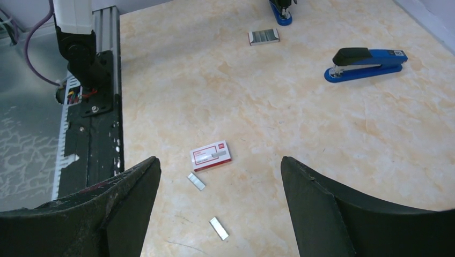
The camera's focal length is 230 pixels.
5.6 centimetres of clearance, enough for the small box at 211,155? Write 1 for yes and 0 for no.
1

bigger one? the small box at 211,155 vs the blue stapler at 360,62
The blue stapler is physically larger.

